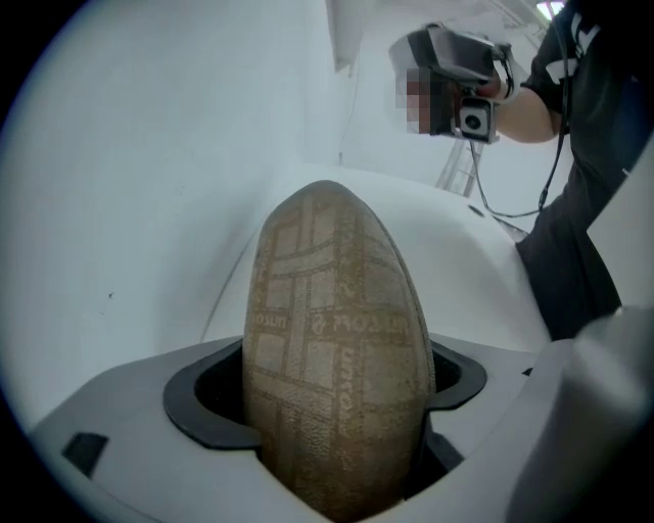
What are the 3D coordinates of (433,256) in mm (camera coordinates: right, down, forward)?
(176, -8, 233)

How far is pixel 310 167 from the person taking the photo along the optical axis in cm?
43.0

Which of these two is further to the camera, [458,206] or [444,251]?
[458,206]

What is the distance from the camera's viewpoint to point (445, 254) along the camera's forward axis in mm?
239

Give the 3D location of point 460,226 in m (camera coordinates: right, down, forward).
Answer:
(0.325, -0.088, 0.313)

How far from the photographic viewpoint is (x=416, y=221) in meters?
0.293

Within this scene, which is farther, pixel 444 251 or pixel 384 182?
pixel 384 182

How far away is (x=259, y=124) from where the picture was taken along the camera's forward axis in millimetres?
201

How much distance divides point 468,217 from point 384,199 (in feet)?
0.911

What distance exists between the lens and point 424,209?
0.333 metres

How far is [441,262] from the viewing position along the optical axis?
0.746 feet

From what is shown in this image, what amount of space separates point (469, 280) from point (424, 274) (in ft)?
0.317

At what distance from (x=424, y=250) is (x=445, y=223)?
0.147 meters

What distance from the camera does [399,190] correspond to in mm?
382

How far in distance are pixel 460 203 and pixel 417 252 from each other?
36.6 centimetres

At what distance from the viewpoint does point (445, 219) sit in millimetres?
322

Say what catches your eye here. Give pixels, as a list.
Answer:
- tan woven oval glasses case [333,305]
